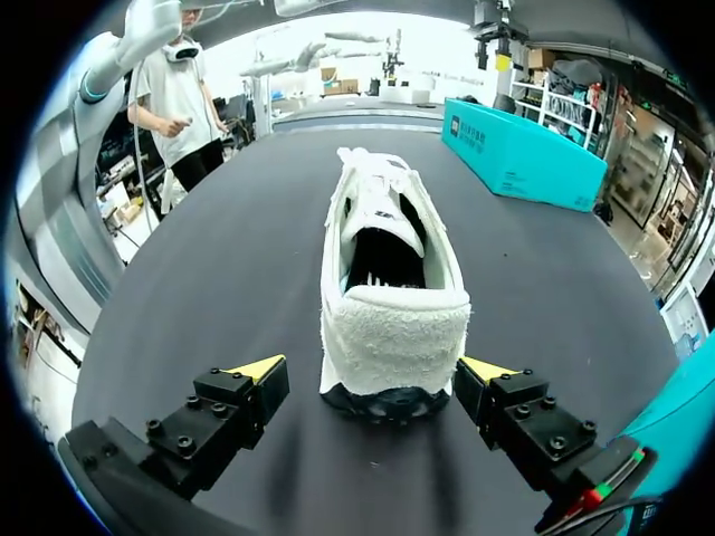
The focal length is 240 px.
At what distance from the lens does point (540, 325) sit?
186 millimetres

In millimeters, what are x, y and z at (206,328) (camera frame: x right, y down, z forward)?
(-161, 52, 182)

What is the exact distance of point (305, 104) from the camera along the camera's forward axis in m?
3.014

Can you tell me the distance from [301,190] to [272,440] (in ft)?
1.164

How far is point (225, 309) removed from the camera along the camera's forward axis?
0.651ft

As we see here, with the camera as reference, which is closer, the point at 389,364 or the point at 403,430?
the point at 389,364

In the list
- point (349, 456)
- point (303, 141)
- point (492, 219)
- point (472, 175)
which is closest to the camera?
point (349, 456)

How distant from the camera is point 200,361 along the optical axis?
158 millimetres

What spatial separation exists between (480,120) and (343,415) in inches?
20.51

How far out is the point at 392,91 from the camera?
4.864 ft

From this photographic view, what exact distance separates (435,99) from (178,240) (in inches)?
94.07

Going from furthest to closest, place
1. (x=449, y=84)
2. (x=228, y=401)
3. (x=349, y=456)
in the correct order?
(x=449, y=84), (x=349, y=456), (x=228, y=401)

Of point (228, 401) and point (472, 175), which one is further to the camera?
point (472, 175)

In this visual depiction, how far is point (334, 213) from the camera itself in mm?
147

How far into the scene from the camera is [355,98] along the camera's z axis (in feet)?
5.652

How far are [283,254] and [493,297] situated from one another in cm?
23.0

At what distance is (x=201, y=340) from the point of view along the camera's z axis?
0.568 feet

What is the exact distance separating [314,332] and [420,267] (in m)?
0.100

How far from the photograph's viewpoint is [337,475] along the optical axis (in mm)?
110

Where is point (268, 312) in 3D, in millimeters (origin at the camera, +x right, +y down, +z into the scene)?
(-95, 34, 199)

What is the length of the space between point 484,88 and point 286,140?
4088 mm

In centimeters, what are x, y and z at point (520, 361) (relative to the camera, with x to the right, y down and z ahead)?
(12.6, 7.4, 16.3)
